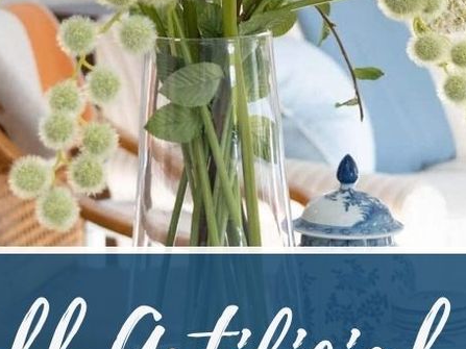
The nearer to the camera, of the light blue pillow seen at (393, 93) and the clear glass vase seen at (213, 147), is the clear glass vase.
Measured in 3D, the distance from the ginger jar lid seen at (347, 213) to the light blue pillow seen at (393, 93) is 2.42 m.
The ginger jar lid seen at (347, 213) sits 2.54 m from the camera.
